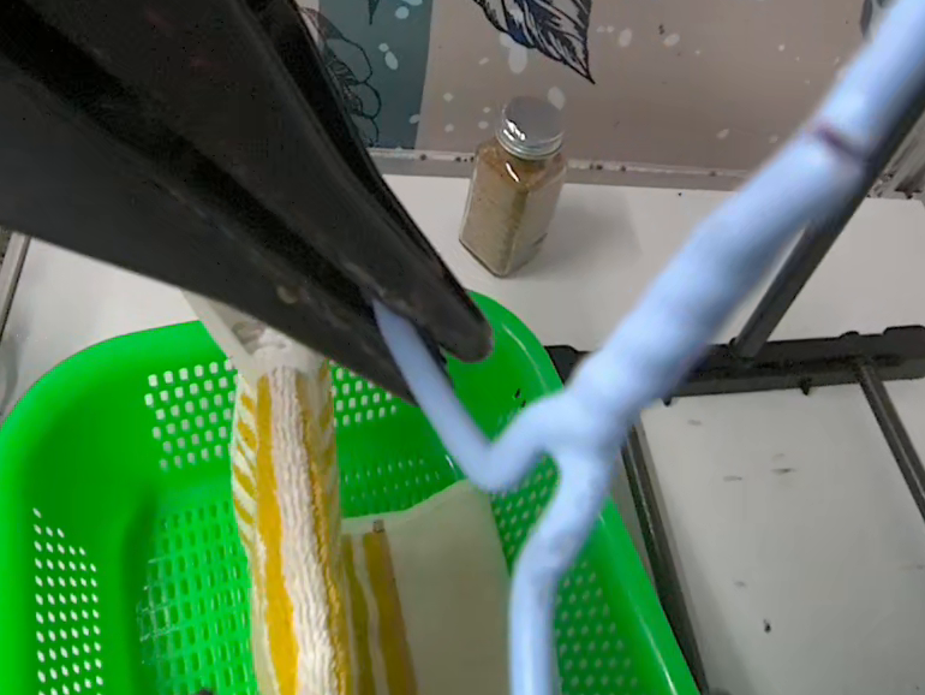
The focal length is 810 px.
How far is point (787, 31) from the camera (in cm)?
65.3
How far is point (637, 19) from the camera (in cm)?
63.4
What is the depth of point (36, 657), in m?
0.32
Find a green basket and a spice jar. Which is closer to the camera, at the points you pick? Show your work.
Green basket: pixel (111, 550), depth ≈ 41.7 cm
Spice jar: pixel (518, 165), depth ≈ 51.6 cm
Compare the depths: 41.7 < 51.6
Closer: green basket
